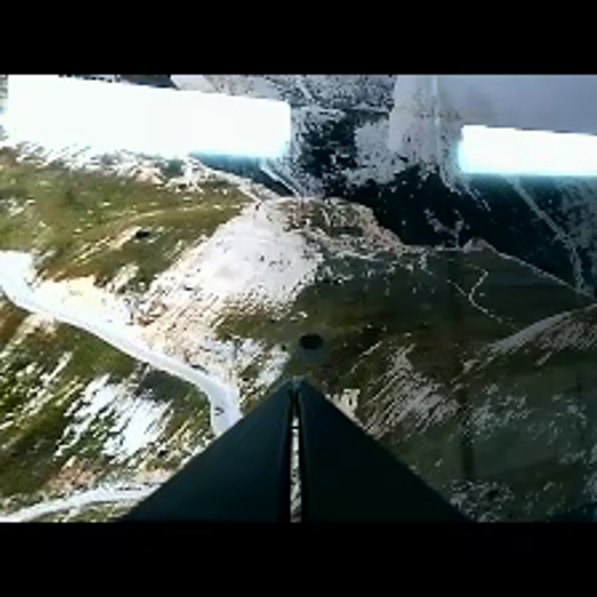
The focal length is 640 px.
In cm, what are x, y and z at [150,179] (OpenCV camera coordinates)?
(-7.4, -7.4, 36.8)

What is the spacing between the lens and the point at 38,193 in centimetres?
34.0

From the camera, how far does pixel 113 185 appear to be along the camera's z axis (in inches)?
14.09

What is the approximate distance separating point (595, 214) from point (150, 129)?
393 millimetres

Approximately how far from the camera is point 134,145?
1.208ft

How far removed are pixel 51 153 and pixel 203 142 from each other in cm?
9.0

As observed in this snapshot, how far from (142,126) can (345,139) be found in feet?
0.475

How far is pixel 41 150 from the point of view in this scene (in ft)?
1.130

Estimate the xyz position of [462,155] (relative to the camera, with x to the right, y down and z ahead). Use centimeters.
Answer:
(14.2, -11.9, 49.6)

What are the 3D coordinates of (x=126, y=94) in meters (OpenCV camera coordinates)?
(-0.088, -0.124, 0.371)

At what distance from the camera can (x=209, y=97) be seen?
15.55 inches

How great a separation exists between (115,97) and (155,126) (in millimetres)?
27

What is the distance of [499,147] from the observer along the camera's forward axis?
0.517 metres

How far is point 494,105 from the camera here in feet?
1.702

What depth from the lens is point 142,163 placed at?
36.7 centimetres

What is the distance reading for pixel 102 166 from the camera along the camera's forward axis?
0.357 metres
